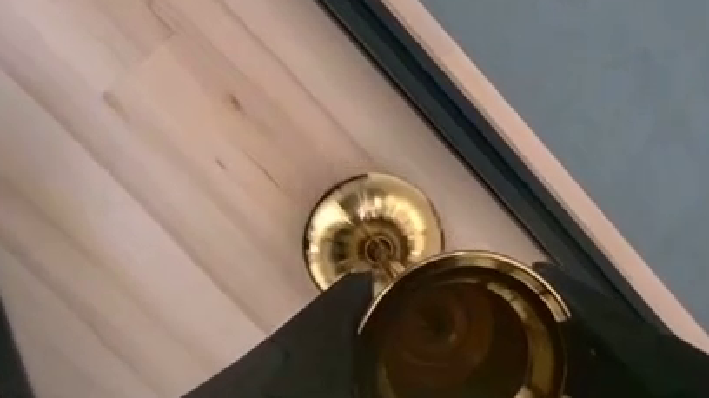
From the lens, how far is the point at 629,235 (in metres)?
1.19

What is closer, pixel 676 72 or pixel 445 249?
pixel 445 249

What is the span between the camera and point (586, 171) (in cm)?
117.5

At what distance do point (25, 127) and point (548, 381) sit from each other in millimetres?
269

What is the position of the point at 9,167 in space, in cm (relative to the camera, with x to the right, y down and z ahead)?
(-15.9, -1.5, 27.3)

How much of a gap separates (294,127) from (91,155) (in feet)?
0.32

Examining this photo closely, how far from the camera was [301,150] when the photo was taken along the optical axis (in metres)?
0.28

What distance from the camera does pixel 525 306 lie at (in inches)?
3.50

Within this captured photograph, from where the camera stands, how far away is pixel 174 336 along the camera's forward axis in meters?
0.28

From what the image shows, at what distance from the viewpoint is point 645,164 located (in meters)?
1.19

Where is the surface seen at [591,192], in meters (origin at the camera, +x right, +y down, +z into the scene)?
(0.513, -0.015, 1.176)

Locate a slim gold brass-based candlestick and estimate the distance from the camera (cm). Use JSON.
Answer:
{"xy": [449, 346], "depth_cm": 9.6}

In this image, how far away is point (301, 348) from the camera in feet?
0.23

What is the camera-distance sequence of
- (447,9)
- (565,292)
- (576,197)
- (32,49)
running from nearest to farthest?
(565,292) → (32,49) → (576,197) → (447,9)

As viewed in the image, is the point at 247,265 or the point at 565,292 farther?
the point at 247,265

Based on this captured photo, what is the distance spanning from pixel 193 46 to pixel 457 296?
22.6cm

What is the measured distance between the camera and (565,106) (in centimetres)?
117.0
